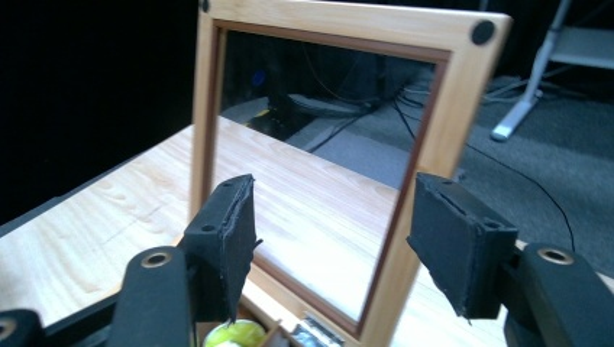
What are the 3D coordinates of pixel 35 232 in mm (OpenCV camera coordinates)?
(-405, 86, 467)

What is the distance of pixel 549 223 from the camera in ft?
3.65

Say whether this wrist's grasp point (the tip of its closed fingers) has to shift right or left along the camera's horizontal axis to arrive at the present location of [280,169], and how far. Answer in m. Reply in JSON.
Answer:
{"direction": "left", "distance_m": 0.030}

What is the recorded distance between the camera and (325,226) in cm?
23.8

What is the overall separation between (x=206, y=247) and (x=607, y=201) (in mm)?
1565

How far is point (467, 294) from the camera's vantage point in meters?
0.07

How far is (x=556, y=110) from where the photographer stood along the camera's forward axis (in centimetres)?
158.5

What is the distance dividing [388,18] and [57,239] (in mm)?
523

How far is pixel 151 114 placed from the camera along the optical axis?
1370 millimetres

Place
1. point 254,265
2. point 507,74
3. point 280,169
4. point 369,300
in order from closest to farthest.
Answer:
point 369,300 → point 280,169 → point 254,265 → point 507,74

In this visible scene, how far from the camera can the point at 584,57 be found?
1.40 m

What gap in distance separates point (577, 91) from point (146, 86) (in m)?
2.13

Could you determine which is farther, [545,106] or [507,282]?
[545,106]

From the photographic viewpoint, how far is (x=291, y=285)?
25.7cm

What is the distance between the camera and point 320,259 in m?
0.24

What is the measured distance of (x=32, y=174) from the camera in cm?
115.1

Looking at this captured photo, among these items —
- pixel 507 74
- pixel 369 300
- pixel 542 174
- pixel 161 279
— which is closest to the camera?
pixel 161 279

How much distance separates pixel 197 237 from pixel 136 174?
0.54 m

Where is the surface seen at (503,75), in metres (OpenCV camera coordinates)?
(1.173, -0.587, 1.853)

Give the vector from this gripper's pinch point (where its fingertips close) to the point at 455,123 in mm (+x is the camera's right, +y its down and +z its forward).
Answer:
(66, -34, 44)

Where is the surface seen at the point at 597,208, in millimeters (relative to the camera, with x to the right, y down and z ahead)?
(1055, 125, 1130)

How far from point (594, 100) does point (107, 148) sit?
2344 mm

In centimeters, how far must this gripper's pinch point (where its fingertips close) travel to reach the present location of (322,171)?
12.2

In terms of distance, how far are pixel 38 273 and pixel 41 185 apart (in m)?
1.02

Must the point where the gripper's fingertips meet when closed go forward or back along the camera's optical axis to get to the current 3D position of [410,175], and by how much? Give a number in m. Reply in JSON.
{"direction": "forward", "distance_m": 0.064}

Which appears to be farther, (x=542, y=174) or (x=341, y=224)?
(x=542, y=174)

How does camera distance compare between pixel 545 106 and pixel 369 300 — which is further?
pixel 545 106
